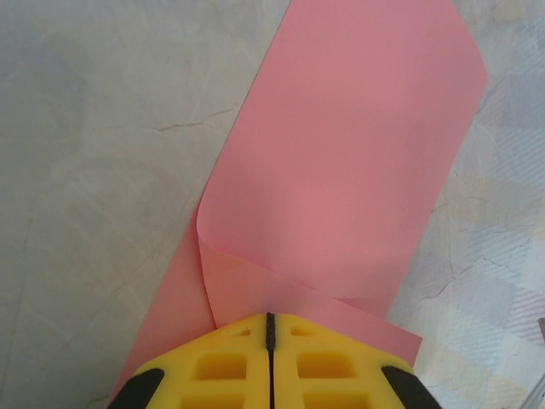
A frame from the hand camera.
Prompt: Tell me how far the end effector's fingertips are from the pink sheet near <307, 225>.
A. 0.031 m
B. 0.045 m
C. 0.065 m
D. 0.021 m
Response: A

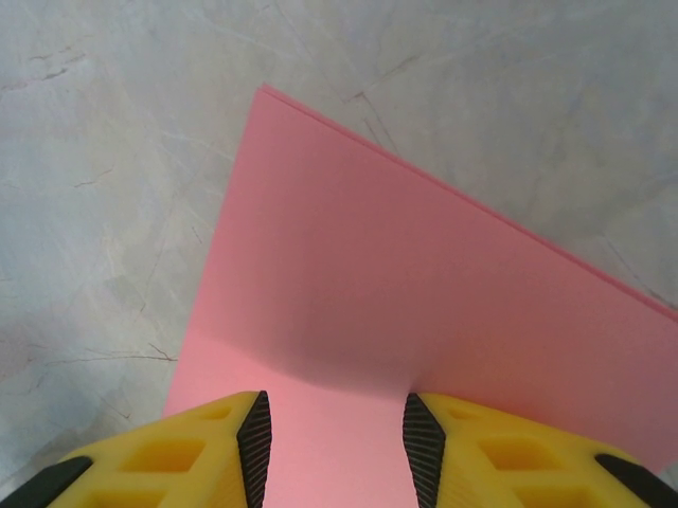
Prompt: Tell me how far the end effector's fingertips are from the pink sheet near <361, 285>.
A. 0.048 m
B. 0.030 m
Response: B

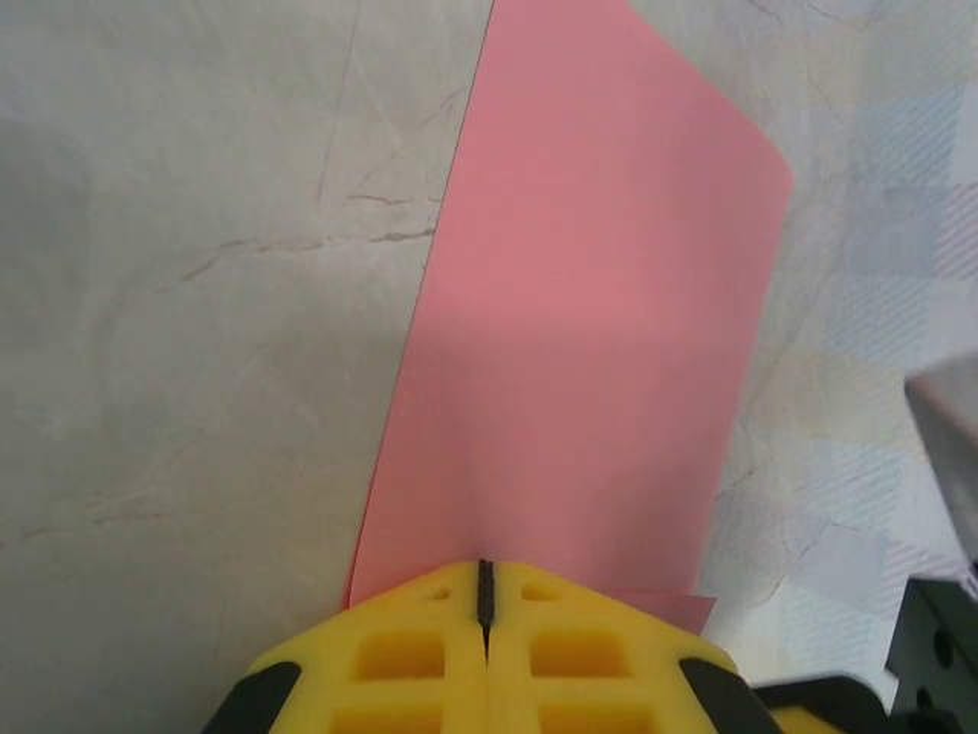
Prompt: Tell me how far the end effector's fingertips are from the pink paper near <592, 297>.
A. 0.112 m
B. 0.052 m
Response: B

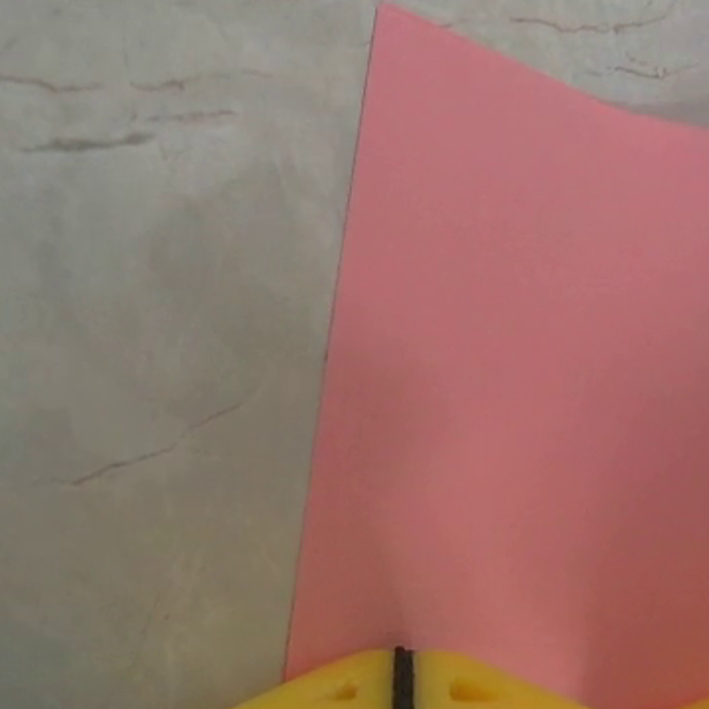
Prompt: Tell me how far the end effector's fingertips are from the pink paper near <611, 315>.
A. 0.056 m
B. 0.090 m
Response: A

